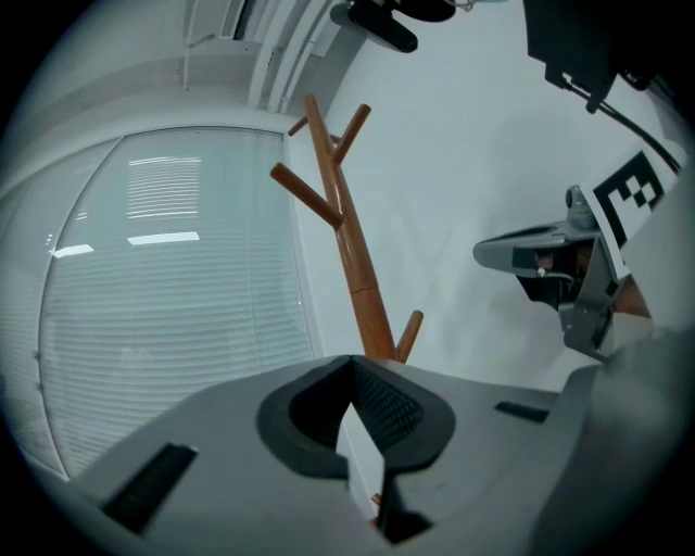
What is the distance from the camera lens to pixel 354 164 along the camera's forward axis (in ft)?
1.83

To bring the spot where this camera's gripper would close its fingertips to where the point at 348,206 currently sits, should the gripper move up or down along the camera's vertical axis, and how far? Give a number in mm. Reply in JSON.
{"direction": "up", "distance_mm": 125}

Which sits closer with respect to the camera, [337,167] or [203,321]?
[337,167]

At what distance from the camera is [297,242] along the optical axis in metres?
0.47

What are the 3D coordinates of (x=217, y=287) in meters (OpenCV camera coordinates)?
(-0.321, 0.025, 0.339)

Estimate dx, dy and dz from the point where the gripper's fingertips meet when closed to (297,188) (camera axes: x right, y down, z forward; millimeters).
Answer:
(-52, -130, 17)

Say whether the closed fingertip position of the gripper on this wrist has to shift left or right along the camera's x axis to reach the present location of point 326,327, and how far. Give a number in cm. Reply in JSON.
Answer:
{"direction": "left", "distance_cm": 6.8}

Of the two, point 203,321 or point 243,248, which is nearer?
point 203,321

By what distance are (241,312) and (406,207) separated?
1.681ft

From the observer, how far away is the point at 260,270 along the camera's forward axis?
15.81 inches

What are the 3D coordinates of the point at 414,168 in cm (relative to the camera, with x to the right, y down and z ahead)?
(17.9, -29.6, 38.3)

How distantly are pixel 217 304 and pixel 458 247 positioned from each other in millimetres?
584

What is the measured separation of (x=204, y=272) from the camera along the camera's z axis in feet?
1.09

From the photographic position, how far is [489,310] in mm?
288

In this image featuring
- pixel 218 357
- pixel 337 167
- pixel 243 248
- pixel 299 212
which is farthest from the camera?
pixel 299 212

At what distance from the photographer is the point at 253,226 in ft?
1.39

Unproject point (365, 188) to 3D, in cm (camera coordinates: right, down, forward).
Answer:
(5.9, -31.4, 53.6)

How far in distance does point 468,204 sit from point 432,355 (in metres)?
0.39

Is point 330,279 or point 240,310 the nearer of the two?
point 240,310

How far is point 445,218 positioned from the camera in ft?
1.14

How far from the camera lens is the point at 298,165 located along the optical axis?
1.822ft

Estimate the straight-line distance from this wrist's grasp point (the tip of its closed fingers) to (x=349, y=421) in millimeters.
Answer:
447

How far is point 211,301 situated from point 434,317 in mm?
553

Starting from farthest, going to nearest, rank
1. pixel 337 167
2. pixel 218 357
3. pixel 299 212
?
pixel 299 212 > pixel 218 357 > pixel 337 167

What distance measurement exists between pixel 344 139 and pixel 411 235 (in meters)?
0.33

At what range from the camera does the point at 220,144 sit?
443 mm

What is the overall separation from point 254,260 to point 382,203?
1.363 ft
